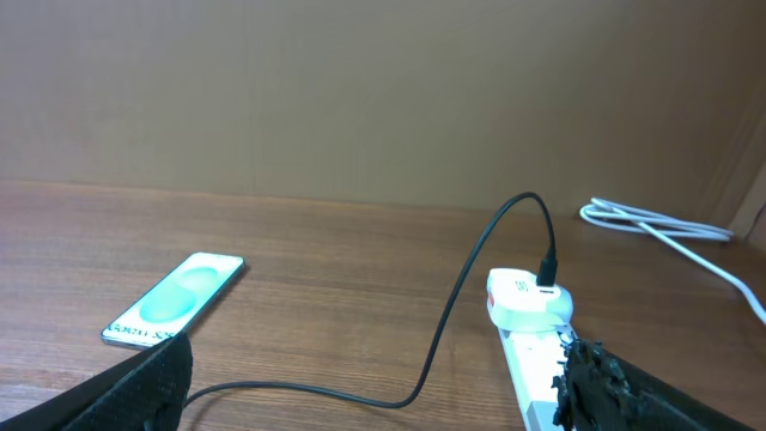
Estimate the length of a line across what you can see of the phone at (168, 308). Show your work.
True span ≈ 14.1 cm
Opposite edges: (126, 345), (229, 256)
Span in pixels = √((229 − 126)² + (345 − 256)²) = 136 px
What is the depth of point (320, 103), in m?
0.573
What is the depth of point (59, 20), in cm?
54.2
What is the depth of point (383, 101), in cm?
56.6
